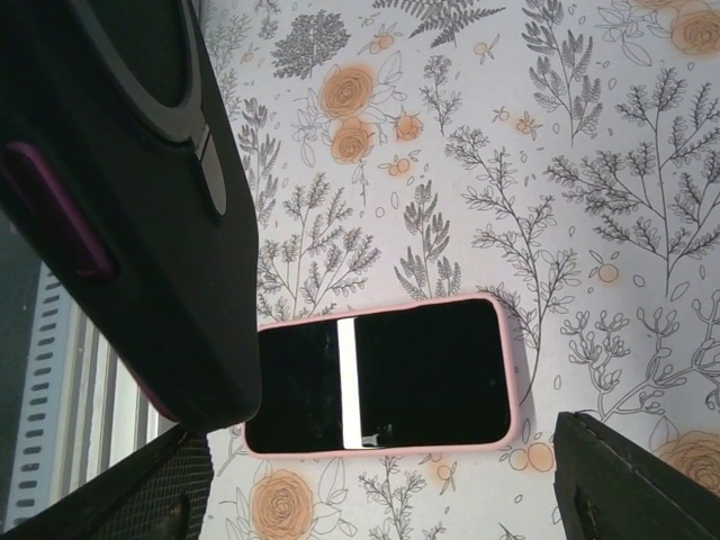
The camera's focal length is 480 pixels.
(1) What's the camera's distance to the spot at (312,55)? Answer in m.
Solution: 0.349
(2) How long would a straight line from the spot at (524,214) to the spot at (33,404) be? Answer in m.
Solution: 0.362
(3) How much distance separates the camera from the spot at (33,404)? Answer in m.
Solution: 0.354
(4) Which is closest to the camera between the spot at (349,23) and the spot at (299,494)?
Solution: spot at (299,494)
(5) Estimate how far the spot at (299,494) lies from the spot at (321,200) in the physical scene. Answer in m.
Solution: 0.173
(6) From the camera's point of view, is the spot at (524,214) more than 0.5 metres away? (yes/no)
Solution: No
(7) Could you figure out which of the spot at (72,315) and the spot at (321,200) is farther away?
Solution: spot at (72,315)
